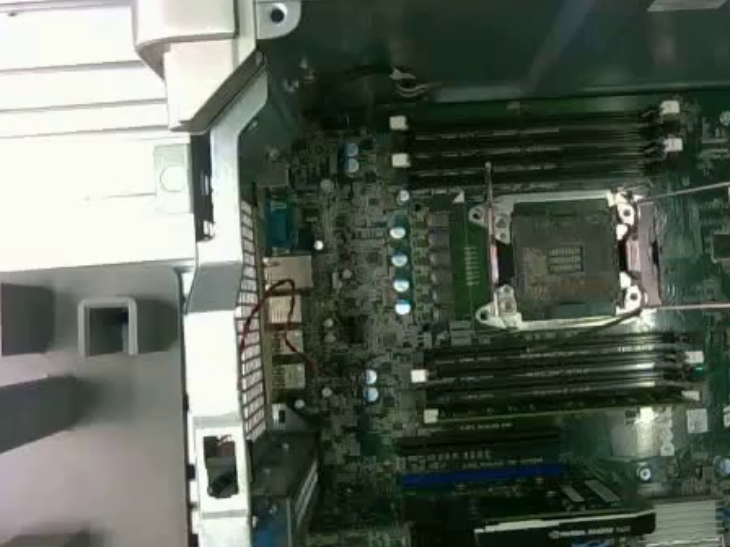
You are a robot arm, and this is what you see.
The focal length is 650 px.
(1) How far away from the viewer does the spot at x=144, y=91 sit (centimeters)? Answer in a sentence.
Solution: The range from the camera to the spot at x=144, y=91 is 38.7 centimeters.
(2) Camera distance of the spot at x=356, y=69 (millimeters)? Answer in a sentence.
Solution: The spot at x=356, y=69 appears at a camera distance of 302 millimeters.
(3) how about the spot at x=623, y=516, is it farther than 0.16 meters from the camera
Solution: Yes.
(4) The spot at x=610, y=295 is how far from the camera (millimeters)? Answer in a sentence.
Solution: In camera coordinates, the spot at x=610, y=295 has a depth of 350 millimeters.
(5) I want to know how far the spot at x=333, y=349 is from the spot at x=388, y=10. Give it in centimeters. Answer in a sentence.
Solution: A string stretched from the spot at x=333, y=349 to the spot at x=388, y=10 would measure 18.6 centimeters.
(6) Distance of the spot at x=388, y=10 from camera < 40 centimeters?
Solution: Yes.
